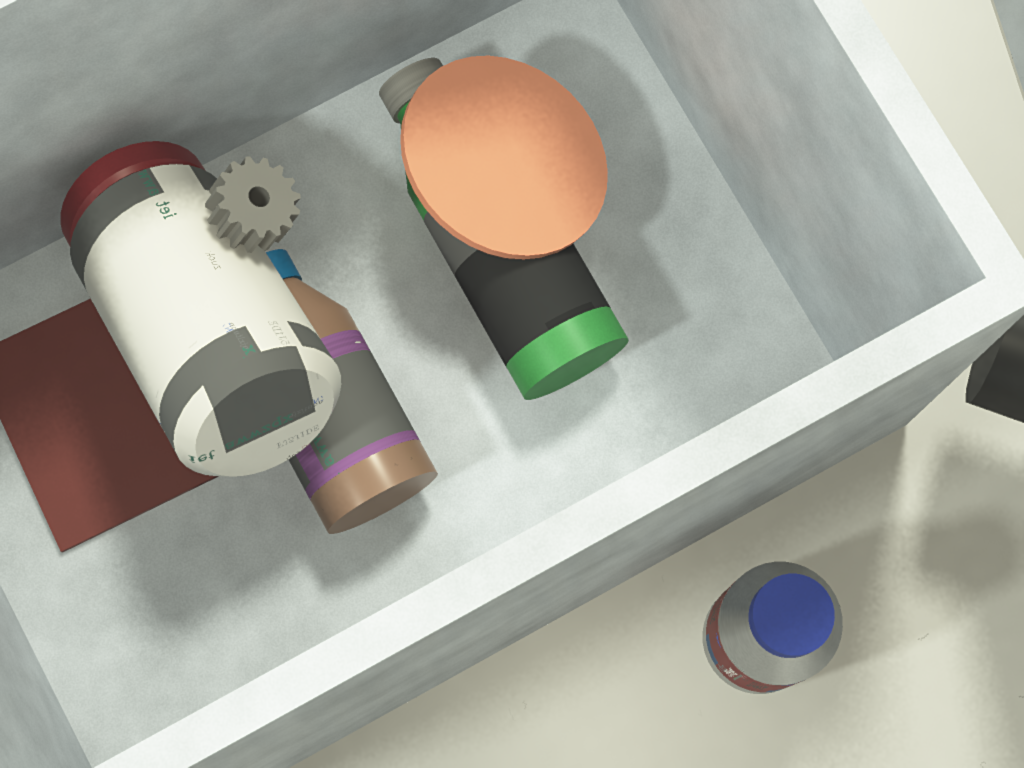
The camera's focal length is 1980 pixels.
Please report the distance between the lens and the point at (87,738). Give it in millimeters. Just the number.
810
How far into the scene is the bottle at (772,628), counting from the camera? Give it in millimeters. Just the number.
722
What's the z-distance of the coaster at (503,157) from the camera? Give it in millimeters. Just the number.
808
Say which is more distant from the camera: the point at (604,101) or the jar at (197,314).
point at (604,101)
